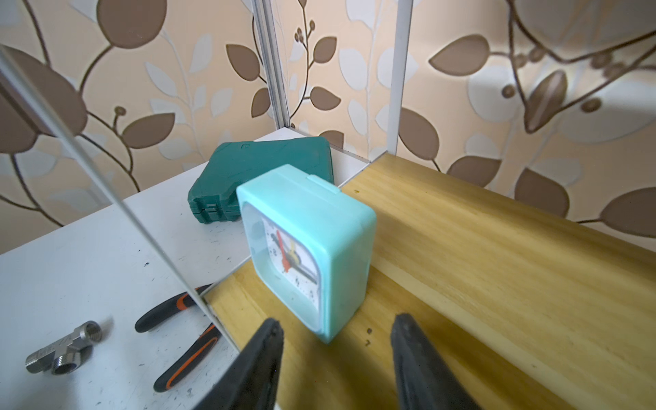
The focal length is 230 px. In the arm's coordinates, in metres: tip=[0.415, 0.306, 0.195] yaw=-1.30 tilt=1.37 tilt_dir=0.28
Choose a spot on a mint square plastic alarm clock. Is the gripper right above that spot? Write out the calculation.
Mint square plastic alarm clock: at (320, 241)
Where the gripper would land: (336, 356)
Error right in the picture ≈ -0.004 m
Error up in the picture ≈ 0.015 m
Picture right, in the arm's axes = (cos(yaw), sin(yaw)) = (cos(-1.30), sin(-1.30)) = (0.267, -0.964)
Picture up, in the arm's axes = (-sin(yaw), cos(yaw)) = (0.964, 0.267)
Move = error right × picture right + error up × picture up = -0.004 × (0.267, -0.964) + 0.015 × (0.964, 0.267) = (0.013, 0.008) m
Goal = tip + move = (0.415, 0.306) + (0.013, 0.008) = (0.428, 0.314) m
Distance to move = √(0.013² + 0.008²) = 0.015 m
Lined up (within 0.02 m)? 0.015 < 0.02, so yes
